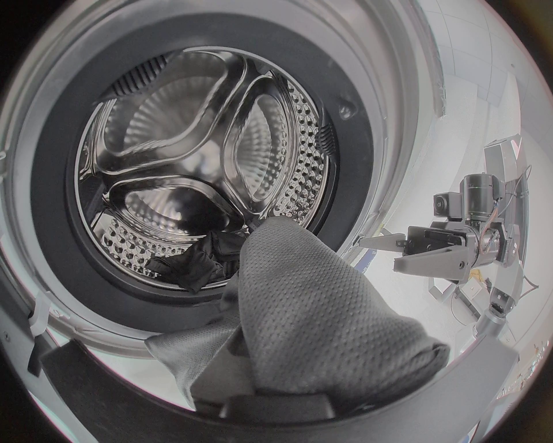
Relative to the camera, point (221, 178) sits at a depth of 34.2 cm.
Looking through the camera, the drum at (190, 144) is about 25.9 cm away.
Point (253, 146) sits 35.1 cm from the camera.
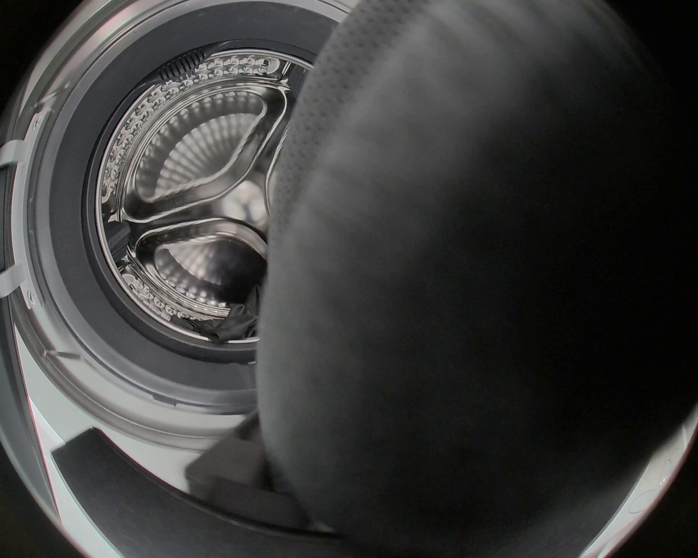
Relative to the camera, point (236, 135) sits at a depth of 26.8 cm.
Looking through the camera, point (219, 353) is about 16.3 cm away.
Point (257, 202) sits 32.5 cm from the camera.
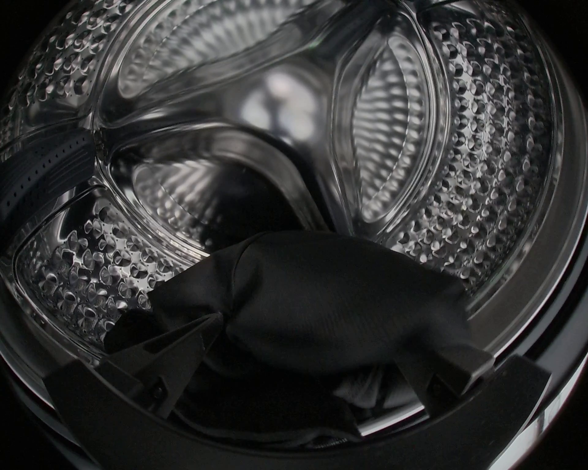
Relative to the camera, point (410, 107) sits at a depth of 15.7 cm.
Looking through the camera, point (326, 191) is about 18.8 cm away.
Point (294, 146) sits 15.0 cm from the camera.
